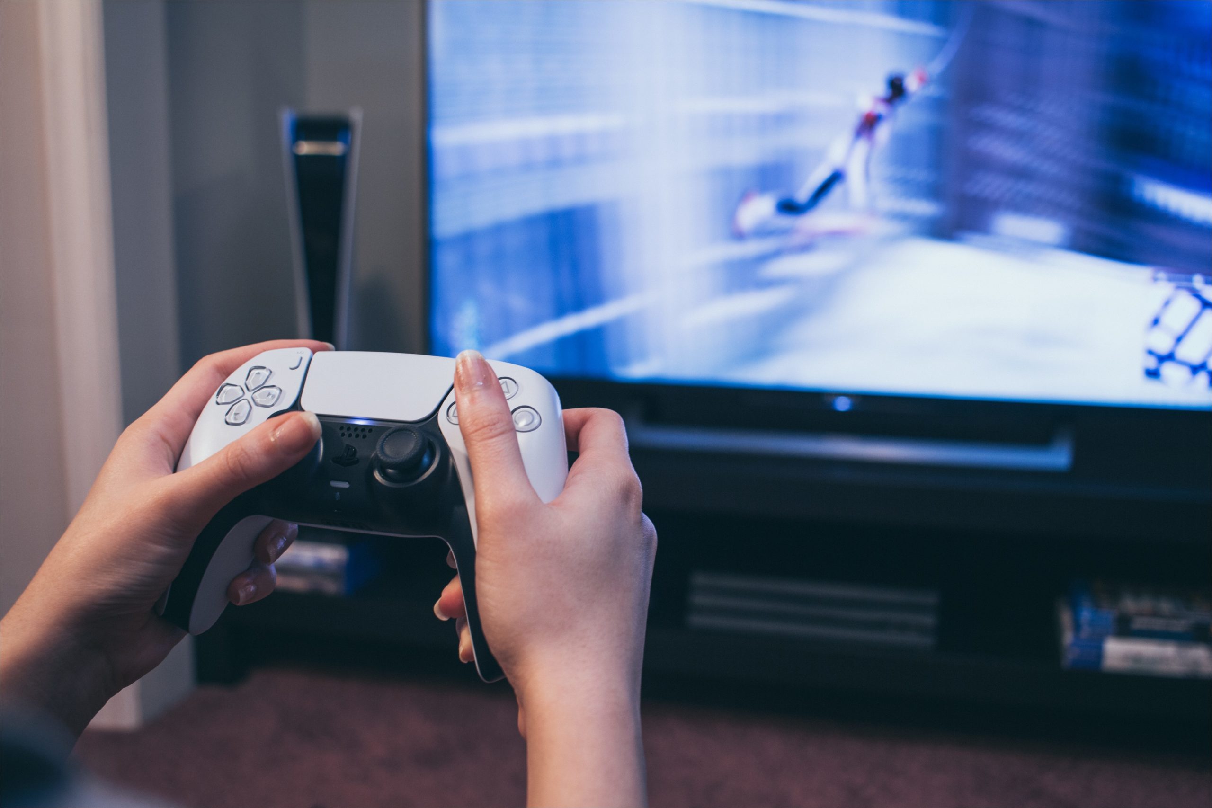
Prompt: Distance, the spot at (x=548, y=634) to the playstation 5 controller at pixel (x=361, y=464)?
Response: 11.2 cm

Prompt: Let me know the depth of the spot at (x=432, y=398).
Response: 43.1 cm

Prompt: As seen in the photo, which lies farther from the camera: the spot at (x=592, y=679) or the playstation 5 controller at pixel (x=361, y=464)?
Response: the playstation 5 controller at pixel (x=361, y=464)

